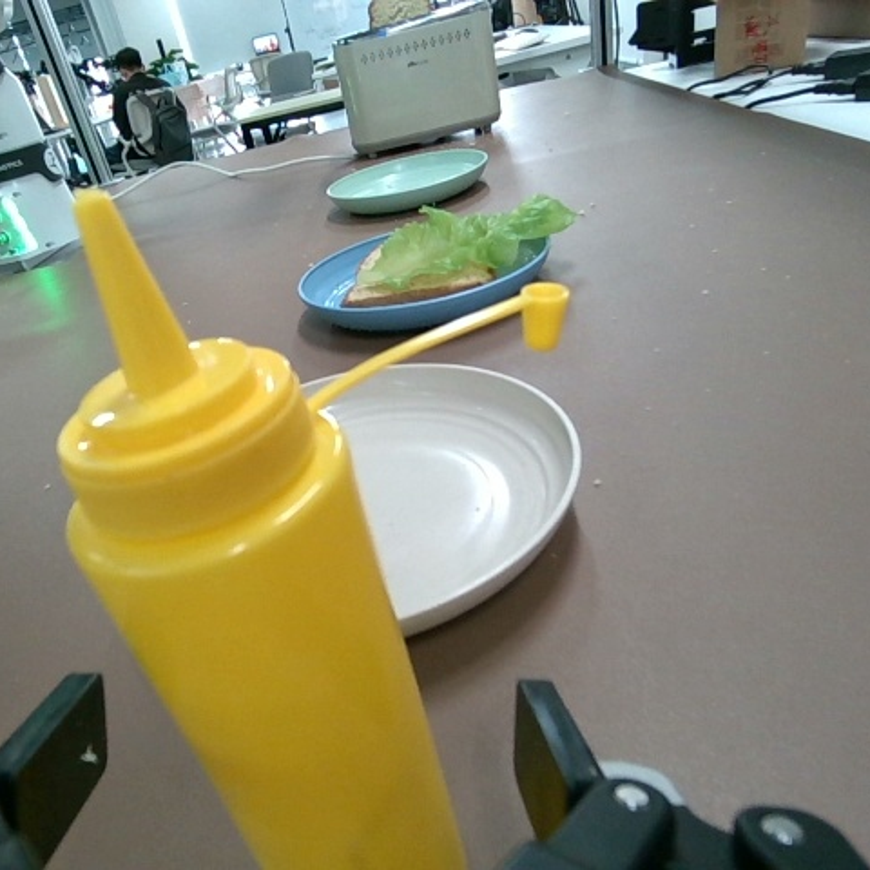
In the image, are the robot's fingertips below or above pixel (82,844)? above
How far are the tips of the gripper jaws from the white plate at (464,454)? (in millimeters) 191 millimeters
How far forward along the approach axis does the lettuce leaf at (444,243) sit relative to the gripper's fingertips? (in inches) 15.1 inches
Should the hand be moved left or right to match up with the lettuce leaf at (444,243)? right
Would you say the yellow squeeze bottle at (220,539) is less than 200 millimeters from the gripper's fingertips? yes
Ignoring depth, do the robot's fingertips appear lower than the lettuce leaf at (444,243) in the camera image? yes
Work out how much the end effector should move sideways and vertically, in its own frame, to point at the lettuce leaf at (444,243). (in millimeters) 76 millimeters to the right; 162 millimeters up
